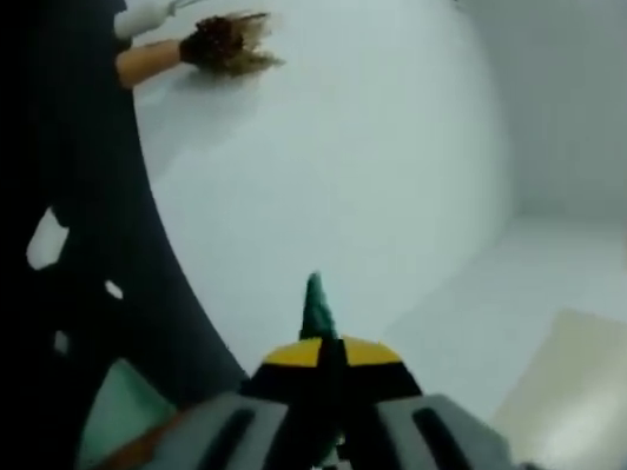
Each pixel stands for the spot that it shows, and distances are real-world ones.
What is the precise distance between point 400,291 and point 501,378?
46.6 centimetres

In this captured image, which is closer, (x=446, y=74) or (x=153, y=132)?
(x=153, y=132)

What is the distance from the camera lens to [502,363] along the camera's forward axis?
1.530ft

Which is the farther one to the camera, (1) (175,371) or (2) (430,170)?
(2) (430,170)

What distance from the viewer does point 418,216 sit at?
0.79 meters

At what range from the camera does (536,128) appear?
0.84 meters

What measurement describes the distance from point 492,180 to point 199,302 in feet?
4.25

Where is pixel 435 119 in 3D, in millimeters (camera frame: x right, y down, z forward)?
(446, -424, 760)

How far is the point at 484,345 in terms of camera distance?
556 mm

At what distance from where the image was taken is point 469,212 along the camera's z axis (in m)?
0.91

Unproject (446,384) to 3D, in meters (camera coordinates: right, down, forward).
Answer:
(0.347, 0.417, 0.511)

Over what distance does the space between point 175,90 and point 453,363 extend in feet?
3.42

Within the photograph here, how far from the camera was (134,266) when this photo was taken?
0.27 m

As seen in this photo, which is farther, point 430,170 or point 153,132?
point 430,170

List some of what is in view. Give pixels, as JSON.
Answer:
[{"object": "dustpan", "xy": [318, 308]}]

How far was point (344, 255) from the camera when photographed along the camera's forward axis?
699 millimetres

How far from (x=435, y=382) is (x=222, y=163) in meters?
0.80

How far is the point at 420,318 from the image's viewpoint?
2.624ft
